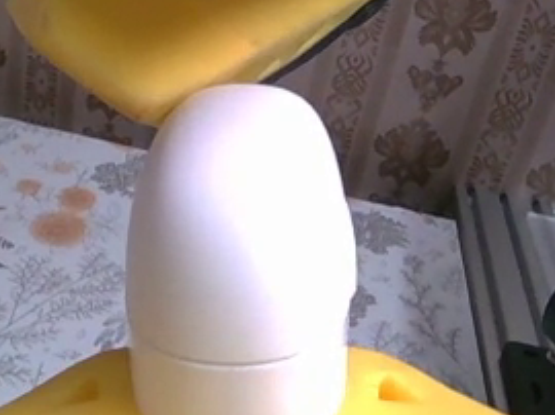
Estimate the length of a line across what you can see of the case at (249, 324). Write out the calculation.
Actual size ~ 1.9 cm
Opposite edges: (128, 324), (346, 324)
Size in the image = 346 - 128 = 218 px
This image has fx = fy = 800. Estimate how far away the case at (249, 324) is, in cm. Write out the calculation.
Depth = focal length * actual size / size in the image = 800 * 1.9 / 218 = 7.0 cm
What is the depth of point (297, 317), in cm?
6.6
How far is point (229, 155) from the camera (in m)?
0.069
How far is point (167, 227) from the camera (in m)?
0.068
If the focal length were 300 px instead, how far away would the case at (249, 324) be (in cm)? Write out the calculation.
Depth = focal length * actual size / size in the image = 300 * 1.9 / 218 = 2.6 cm
